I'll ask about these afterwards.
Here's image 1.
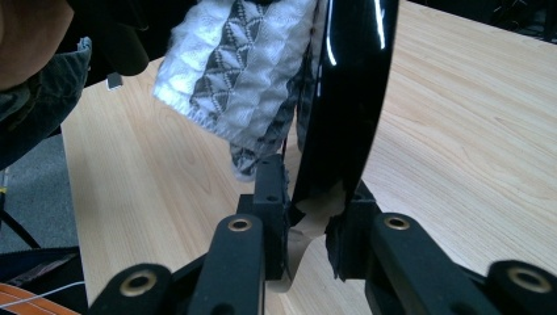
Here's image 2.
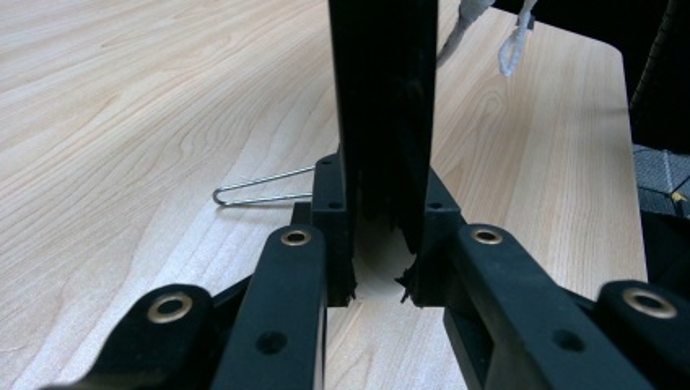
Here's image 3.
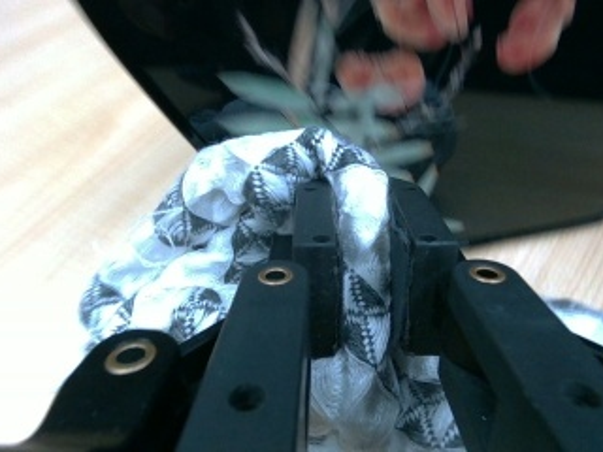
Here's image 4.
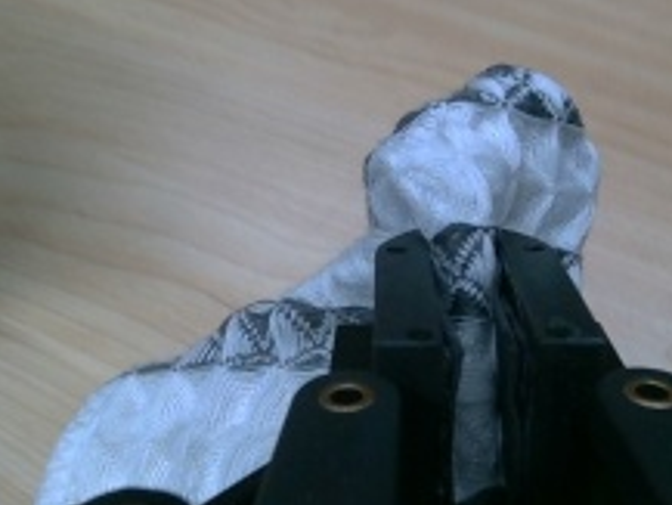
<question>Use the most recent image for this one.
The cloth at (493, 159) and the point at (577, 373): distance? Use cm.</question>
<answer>Looks like 5 centimeters.</answer>
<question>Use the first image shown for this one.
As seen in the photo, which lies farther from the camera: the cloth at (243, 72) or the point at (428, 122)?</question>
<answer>The more distant is the point at (428, 122).</answer>
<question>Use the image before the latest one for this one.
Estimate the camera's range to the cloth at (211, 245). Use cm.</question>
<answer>It's 10 centimeters away.</answer>
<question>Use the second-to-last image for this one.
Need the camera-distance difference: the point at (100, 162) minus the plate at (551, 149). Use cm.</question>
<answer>by 7 centimeters</answer>
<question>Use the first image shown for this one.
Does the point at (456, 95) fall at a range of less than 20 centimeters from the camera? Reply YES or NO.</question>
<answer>NO</answer>
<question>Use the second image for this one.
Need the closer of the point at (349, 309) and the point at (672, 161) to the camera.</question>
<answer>It's the point at (349, 309).</answer>
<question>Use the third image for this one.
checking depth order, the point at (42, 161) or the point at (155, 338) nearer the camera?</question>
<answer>It's the point at (155, 338).</answer>
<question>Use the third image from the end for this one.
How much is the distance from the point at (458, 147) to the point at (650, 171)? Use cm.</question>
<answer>My estimate is 150 centimeters.</answer>
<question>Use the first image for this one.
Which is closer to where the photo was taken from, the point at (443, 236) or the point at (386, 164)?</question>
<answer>Going with the point at (443, 236).</answer>
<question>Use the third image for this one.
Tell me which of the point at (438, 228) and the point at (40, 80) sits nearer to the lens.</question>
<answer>Should be the point at (438, 228).</answer>
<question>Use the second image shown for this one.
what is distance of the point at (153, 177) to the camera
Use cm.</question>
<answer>Approximately 20 centimeters.</answer>
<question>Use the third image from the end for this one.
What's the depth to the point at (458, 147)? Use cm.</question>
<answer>That's 26 centimeters.</answer>
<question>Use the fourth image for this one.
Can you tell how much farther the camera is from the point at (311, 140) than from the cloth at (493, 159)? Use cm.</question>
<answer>By about 12 centimeters.</answer>
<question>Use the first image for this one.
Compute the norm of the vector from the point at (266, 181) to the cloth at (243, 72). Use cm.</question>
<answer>Approximately 4 centimeters.</answer>
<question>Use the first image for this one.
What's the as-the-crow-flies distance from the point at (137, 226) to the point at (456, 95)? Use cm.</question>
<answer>The distance is about 37 centimeters.</answer>
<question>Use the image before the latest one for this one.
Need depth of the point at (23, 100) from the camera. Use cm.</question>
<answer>21 centimeters or so.</answer>
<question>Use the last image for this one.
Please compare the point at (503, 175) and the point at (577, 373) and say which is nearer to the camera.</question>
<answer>The point at (577, 373) is closest.</answer>
